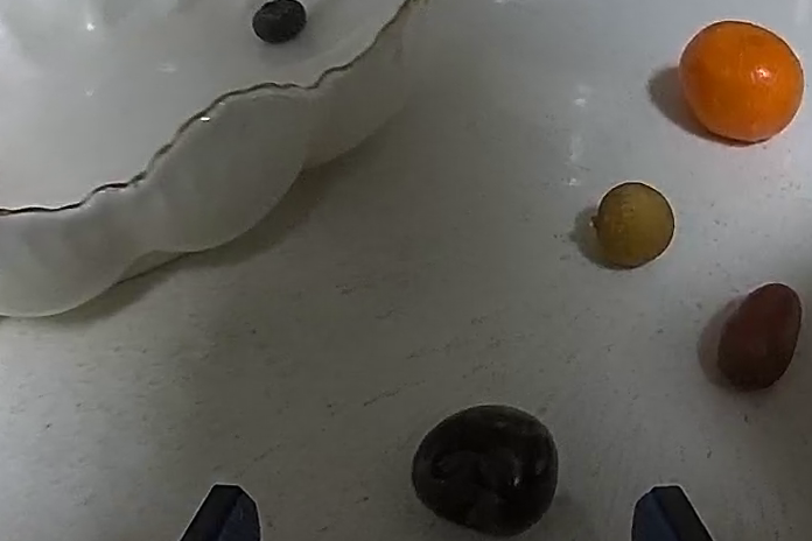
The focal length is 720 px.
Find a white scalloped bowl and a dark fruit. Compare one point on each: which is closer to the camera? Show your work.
White scalloped bowl: at (105, 70), depth ≈ 28.4 cm
Dark fruit: at (488, 459), depth ≈ 13.7 cm
Depths: 13.7 < 28.4
Answer: dark fruit
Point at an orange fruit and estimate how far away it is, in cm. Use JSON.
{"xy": [741, 76], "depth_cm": 20.8}
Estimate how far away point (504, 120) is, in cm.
24.3
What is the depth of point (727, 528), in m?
0.143
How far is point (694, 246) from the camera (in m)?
0.198
